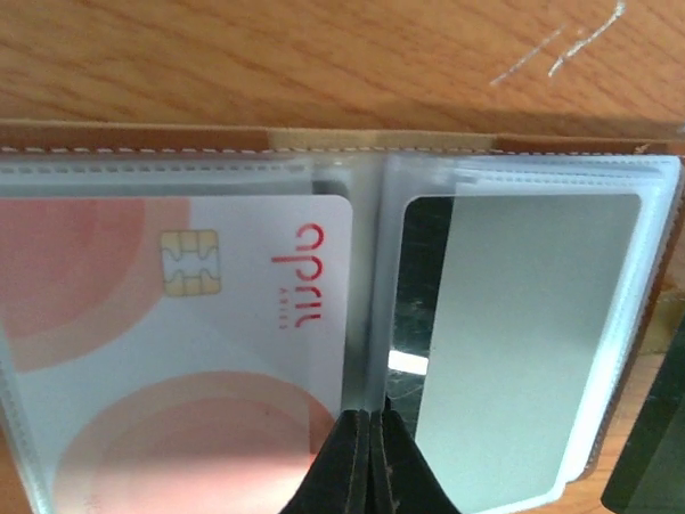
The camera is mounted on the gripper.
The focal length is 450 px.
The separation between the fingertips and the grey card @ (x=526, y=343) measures 0.040 meters.
